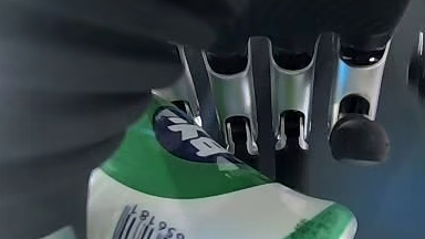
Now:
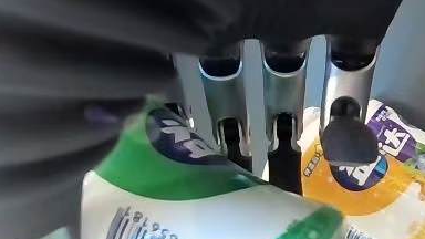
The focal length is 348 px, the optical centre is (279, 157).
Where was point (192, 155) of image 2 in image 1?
on the gripper
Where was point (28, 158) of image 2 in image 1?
on the gripper
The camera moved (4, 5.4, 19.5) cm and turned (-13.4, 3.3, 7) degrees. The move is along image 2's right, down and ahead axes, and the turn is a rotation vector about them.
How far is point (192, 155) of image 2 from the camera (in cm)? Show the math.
In image 1: it moves with the camera, so can't triangulate
Depth by eye: about 9.6 cm
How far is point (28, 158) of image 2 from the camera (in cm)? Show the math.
In image 1: it moves with the camera, so can't triangulate
Depth by eye: about 5.7 cm
